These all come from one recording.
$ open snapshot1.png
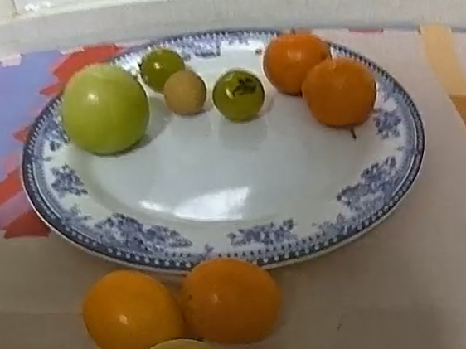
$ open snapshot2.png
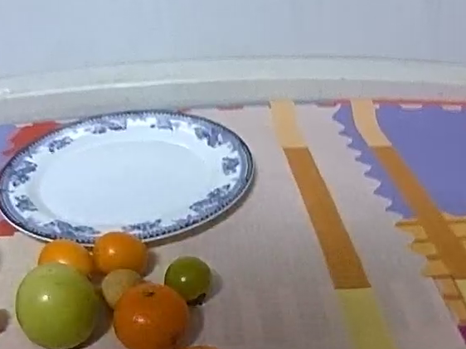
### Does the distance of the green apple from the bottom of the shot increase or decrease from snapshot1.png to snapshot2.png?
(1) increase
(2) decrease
2

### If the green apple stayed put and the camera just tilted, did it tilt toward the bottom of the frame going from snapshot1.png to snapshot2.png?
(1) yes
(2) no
2

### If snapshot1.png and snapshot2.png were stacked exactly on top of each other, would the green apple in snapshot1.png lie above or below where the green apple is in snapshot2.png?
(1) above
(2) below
1

